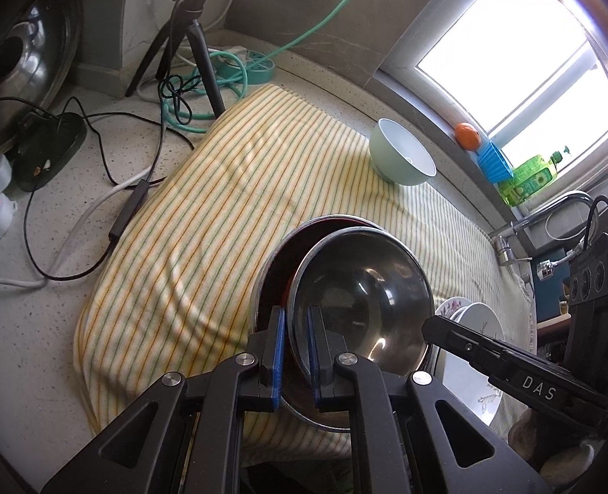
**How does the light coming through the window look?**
Very bright and overexposed

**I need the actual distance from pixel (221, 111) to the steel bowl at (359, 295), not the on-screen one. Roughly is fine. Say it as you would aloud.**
Eleven inches.

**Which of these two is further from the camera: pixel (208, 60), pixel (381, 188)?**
Pixel (381, 188).

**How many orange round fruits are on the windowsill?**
There is one orange round fruit on the windowsill.

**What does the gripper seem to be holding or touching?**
The rim of a shiny metal bowl

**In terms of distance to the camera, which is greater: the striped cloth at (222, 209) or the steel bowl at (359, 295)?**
The striped cloth.

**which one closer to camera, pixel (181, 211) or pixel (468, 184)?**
Pixel (181, 211).

